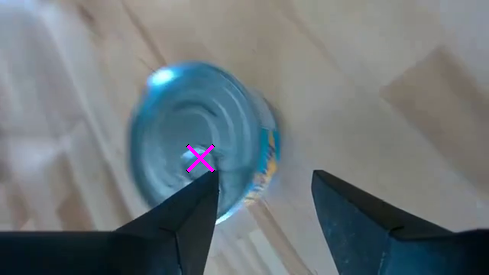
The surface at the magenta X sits 41 millimeters from the gripper's fingertips.
